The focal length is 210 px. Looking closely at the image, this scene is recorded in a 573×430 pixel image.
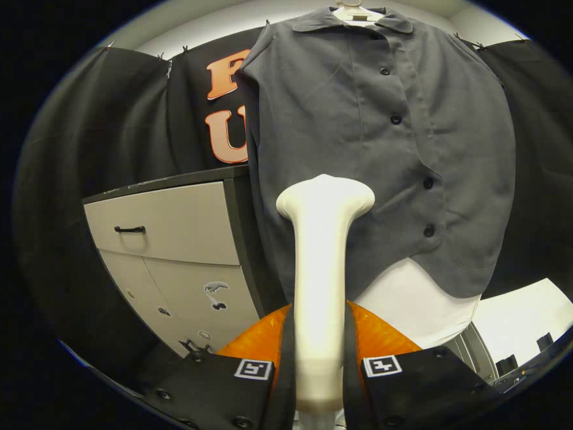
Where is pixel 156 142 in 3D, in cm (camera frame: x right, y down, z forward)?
(-73.8, -45.2, 94.7)

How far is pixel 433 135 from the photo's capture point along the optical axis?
219 mm

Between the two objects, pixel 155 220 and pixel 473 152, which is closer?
pixel 473 152

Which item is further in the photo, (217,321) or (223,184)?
(217,321)

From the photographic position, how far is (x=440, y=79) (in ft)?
0.634

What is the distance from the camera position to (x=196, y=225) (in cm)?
32.1

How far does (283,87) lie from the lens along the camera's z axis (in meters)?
0.258

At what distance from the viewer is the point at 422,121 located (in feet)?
0.721

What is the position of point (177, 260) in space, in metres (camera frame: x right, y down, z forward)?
(-0.217, 0.100, 0.370)

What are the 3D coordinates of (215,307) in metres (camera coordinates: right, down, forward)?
(-0.165, 0.231, 0.410)

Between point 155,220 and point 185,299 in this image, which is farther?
point 185,299

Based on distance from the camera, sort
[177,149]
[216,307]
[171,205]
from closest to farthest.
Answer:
[171,205]
[216,307]
[177,149]

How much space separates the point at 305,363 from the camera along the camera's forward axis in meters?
0.080

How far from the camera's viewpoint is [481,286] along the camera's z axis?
221 mm

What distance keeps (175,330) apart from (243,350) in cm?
69.2

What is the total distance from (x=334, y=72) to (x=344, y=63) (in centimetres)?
2.6

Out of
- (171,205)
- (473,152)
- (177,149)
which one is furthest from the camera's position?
(177,149)

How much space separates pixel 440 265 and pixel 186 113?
1300 millimetres

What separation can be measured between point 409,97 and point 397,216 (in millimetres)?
198

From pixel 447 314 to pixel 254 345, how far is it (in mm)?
360

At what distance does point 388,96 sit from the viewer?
0.724ft

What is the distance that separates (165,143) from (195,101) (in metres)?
0.311

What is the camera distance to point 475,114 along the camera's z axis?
7.27 inches
